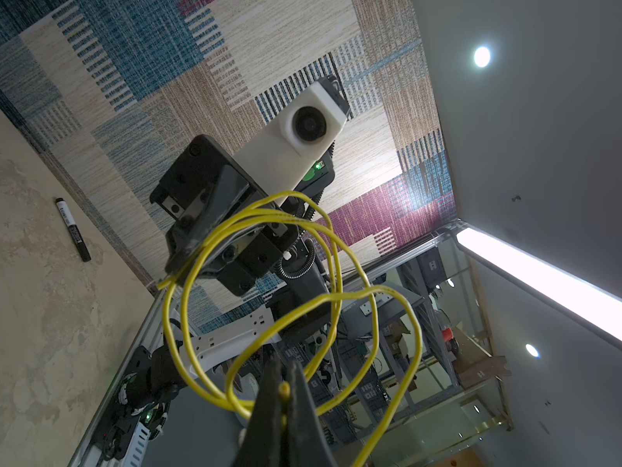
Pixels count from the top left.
Identify whichever of the spot at pixel (317, 133) and the spot at pixel (144, 45) lies farther from the camera. -> spot at pixel (144, 45)
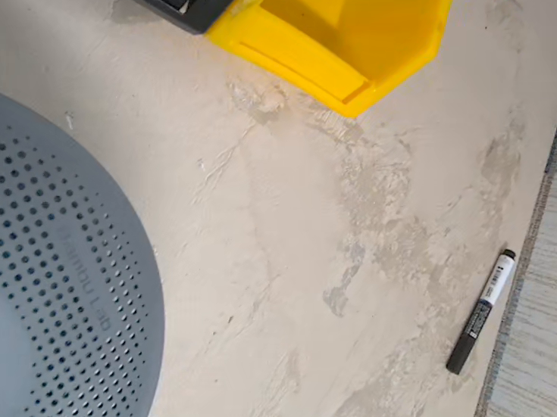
Identify whichever of the spot at pixel (163, 218) and the spot at pixel (497, 51) lies farther from the camera. -> spot at pixel (497, 51)
